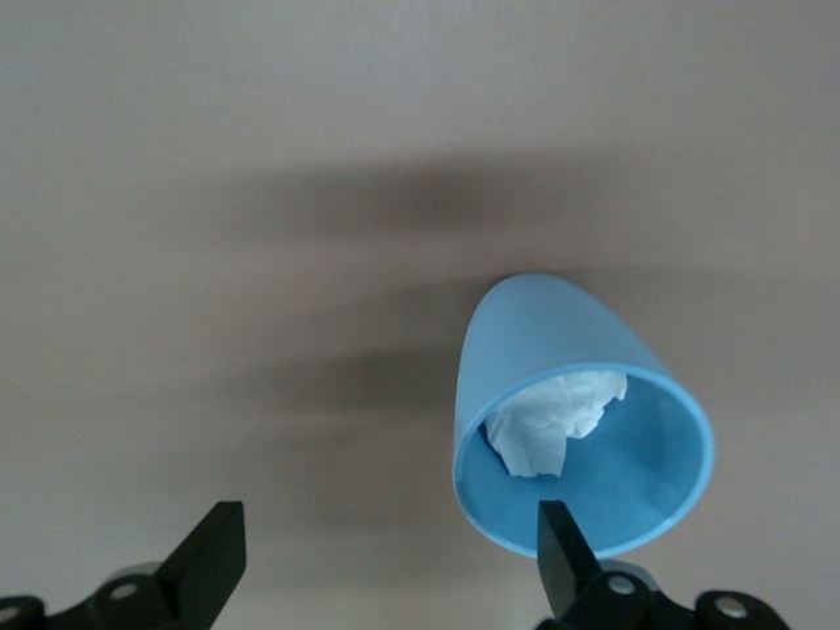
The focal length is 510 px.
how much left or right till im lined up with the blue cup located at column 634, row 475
9.1cm to the right
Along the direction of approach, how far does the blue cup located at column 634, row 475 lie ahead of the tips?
3.0cm
